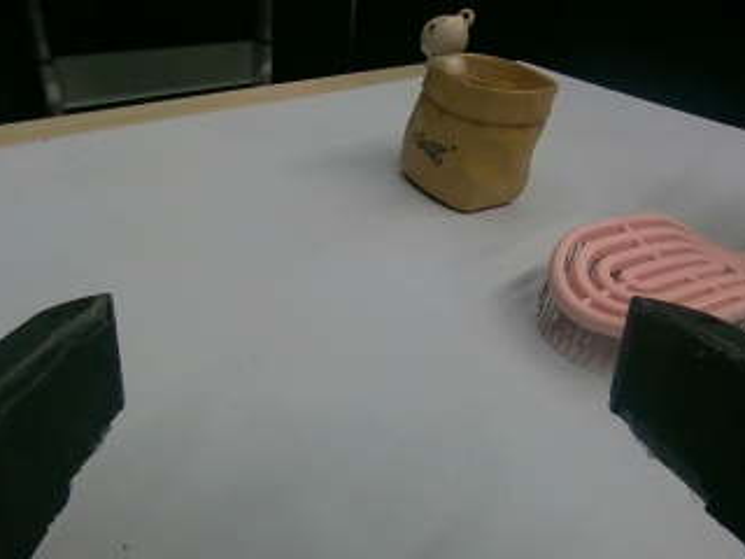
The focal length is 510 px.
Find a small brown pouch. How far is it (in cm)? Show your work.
Position in the image: (473, 133)
Opposite edges: (420, 96), (539, 135)
Size in the image = √((539 − 420)² + (135 − 96)²) = 125 px
Physical size ≈ 7.5 cm
Distance from the camera = focal length × physical size / size in the image = 510 × 7.5 / 125 = 30.6 cm
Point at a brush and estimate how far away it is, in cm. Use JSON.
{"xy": [655, 269], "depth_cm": 23.1}
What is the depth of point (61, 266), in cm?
24.4
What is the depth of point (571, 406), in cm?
20.4
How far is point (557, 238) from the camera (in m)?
0.308
